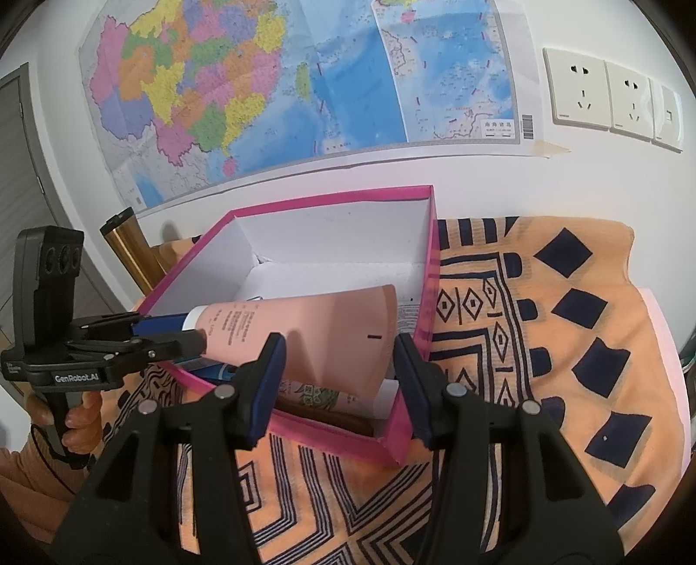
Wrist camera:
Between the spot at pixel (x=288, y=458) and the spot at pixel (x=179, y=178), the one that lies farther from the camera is the spot at pixel (x=179, y=178).
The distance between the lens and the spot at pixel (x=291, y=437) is 18.7 cm.
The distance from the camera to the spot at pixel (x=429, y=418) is 6.8 cm.
